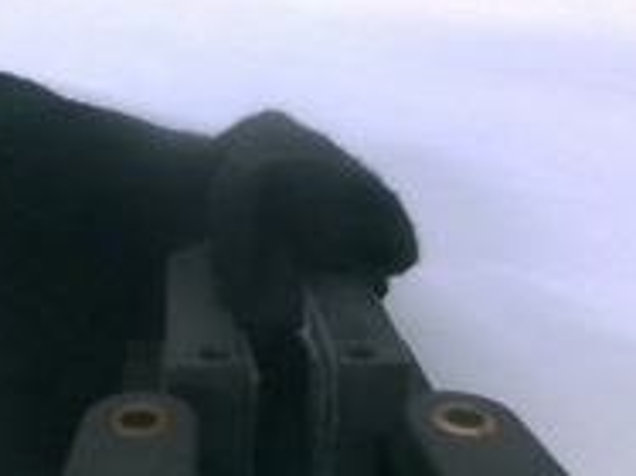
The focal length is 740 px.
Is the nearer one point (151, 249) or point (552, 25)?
point (151, 249)

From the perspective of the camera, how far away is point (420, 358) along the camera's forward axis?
0.401ft

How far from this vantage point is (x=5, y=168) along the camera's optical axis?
0.485ft

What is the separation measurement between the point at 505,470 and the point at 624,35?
115 millimetres

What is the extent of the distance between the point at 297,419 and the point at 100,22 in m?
0.125

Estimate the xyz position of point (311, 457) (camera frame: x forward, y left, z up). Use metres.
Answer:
(0.087, 0.001, -0.026)

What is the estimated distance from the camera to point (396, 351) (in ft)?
0.260

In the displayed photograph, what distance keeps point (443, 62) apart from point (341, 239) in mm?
69

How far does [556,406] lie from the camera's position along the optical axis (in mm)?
116

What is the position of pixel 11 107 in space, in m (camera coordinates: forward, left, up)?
(0.158, 0.069, 0.030)

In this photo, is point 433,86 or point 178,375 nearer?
point 178,375

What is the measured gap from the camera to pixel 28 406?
0.113 metres

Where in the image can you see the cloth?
(300,209)

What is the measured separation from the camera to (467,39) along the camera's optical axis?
159mm

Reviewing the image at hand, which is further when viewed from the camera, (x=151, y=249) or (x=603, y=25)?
(x=603, y=25)

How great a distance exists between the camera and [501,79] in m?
0.152

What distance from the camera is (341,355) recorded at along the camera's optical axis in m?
0.079

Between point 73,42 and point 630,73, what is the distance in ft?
0.392
